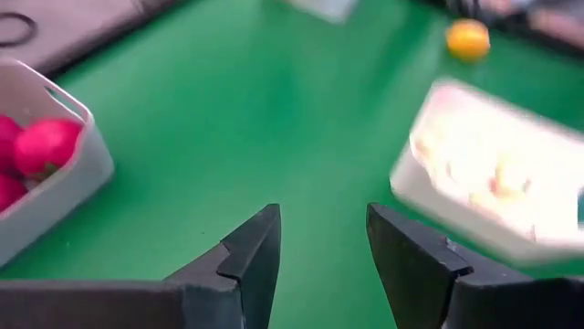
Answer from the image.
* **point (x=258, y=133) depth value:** 15.1 in.
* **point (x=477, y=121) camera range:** 14.3 in.
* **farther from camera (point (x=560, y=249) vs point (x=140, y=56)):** Point (x=140, y=56).
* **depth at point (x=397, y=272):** 3.2 in.
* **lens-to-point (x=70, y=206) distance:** 11.7 in.
